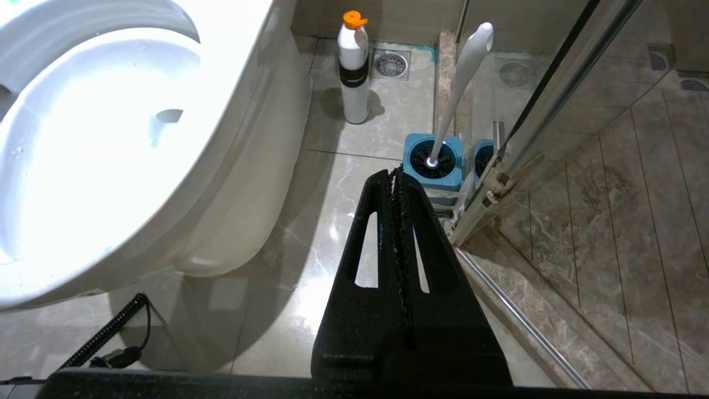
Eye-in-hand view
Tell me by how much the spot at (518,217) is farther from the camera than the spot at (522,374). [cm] 10.1
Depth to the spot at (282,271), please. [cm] 70.2
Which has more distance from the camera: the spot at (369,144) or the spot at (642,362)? spot at (369,144)
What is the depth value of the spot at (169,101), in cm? 61.8
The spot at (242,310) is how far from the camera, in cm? 66.9
